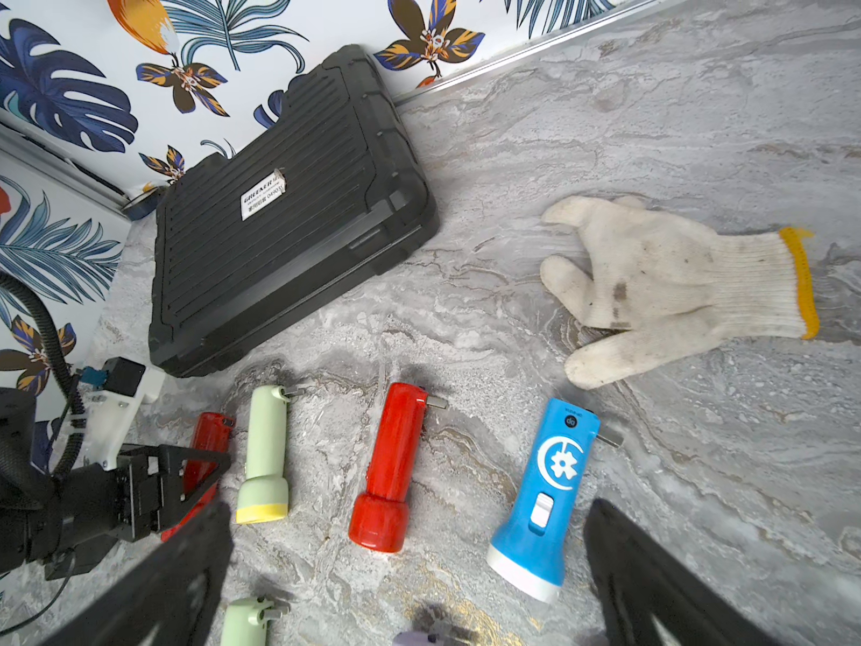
Only counting the approach direction, the blue flashlight located at <546, 491> is forward of the fingertip plane by 0.108 meters.
To center on the white glove located at <675, 286>, the arm must translate right.
The axial distance from the jaws to the white glove located at <675, 286> is 0.187 meters.
Relative to the jaws, the side-to-side position of the blue flashlight located at <546, 491> is 0.091 meters right.
